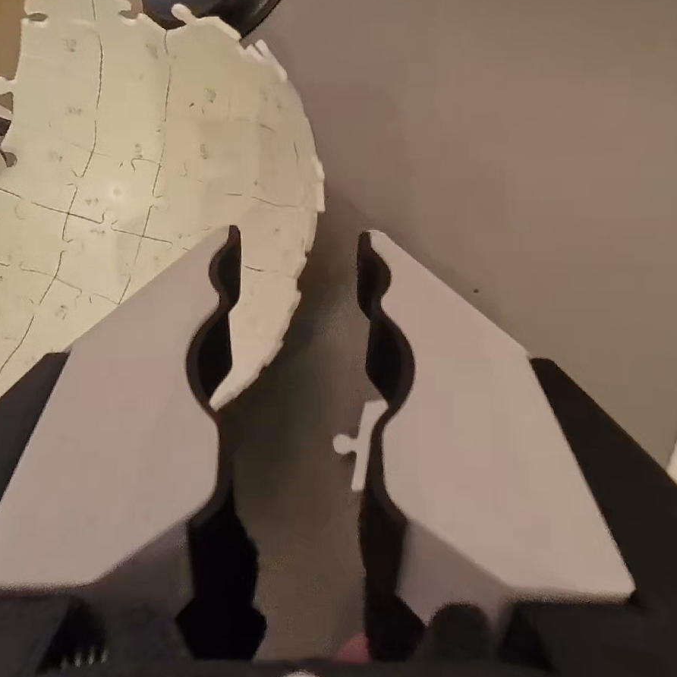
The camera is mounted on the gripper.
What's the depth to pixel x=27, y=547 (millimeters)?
about 66mm
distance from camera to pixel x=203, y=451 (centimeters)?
about 7.8cm
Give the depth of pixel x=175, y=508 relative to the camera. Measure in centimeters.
about 7.1cm
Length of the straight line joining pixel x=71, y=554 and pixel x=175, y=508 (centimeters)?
about 1.2cm
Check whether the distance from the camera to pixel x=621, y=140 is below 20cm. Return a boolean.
true
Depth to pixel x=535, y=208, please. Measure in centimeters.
about 17.4cm
